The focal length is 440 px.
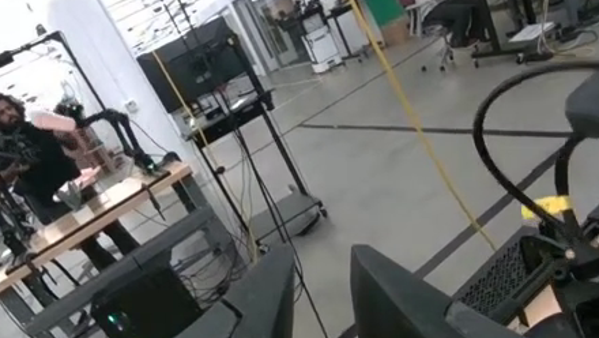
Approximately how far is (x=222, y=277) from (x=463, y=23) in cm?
360.6

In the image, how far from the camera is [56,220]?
2791mm

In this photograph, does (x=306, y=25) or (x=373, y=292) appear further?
(x=306, y=25)

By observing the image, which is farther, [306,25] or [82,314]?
[306,25]

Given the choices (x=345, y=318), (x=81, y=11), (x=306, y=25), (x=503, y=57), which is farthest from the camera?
(x=306, y=25)

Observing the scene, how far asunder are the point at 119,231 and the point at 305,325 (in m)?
1.307

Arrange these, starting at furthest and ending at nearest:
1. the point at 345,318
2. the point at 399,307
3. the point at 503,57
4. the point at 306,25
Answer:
the point at 306,25
the point at 503,57
the point at 345,318
the point at 399,307

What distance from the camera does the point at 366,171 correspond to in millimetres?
3596

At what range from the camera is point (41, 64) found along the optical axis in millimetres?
2926

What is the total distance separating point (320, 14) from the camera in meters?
5.791

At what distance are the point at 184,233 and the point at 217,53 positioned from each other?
42.92 inches

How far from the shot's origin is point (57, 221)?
2.693 m

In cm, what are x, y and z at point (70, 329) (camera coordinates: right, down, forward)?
(-139.9, 97.5, 257.7)

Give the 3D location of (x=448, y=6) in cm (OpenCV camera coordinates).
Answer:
(154.2, -168.2, 469.1)

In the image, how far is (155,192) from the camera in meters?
2.522

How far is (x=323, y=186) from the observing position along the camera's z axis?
3.710 metres

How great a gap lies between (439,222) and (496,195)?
36.0 centimetres

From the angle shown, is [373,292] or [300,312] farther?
[300,312]

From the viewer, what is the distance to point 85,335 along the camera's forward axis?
2565mm

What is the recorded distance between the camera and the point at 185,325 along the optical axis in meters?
2.487

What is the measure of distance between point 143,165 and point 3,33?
1.271 metres

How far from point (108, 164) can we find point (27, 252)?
0.781 m

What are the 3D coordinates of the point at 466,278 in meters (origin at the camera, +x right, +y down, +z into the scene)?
(0.772, 0.510, 2.039)
